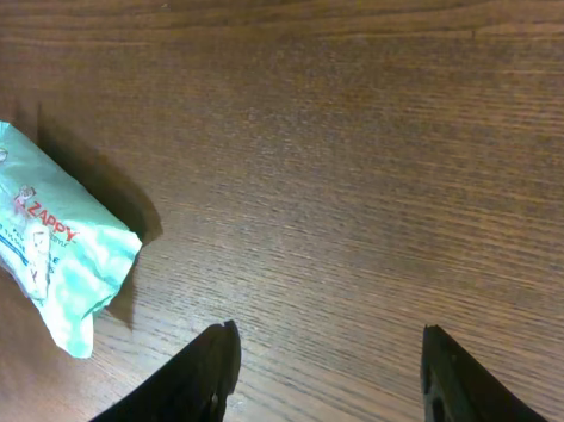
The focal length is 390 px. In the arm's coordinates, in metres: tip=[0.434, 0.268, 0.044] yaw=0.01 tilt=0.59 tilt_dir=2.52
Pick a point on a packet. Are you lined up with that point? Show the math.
Packet: at (43, 227)
Spot straight below the gripper: (387, 291)
Error right in the image: about -0.167 m
Error up in the image: about 0.015 m
Image right, in the arm's axes = (cos(yaw), sin(yaw)) = (cos(0.01), sin(0.01)) = (1.000, 0.010)
Image up, in the arm's axes = (-sin(yaw), cos(yaw)) = (-0.010, 1.000)
Move = error right * image right + error up * image up = -0.167 * (1.000, 0.010) + 0.015 * (-0.010, 1.000) = (-0.167, 0.013) m
New position = tip + move = (0.434, 0.268) + (-0.167, 0.013) = (0.267, 0.281) m
Distance to move = sqrt((-0.167)^2 + 0.013^2) = 0.168 m
Lined up (within 0.02 m)? 0.168 >= 0.02, so no
